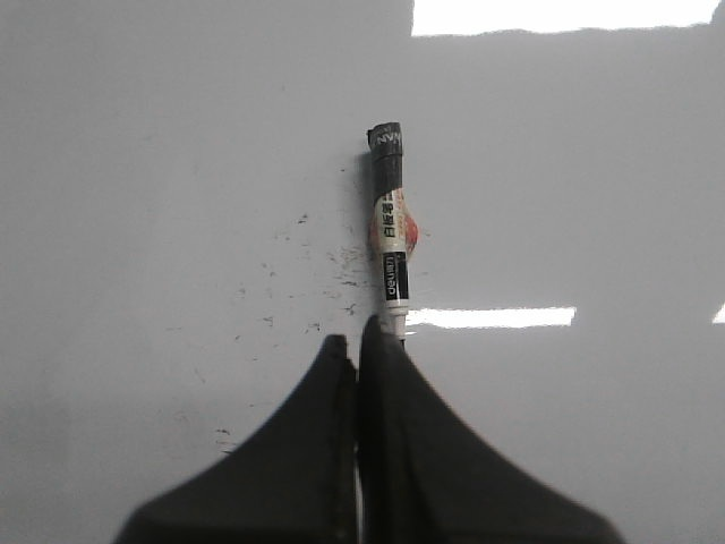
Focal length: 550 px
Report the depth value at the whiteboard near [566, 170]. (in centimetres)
That's 36.1cm.
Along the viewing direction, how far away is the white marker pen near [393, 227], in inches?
It's 12.8in away.
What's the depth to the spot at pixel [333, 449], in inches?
Looks like 3.0in.
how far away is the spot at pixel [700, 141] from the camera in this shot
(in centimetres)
Approximately 36.6cm.
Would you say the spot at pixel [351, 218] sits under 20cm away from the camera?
No
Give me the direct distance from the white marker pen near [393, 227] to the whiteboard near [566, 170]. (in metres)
About 0.125m, straight-line.
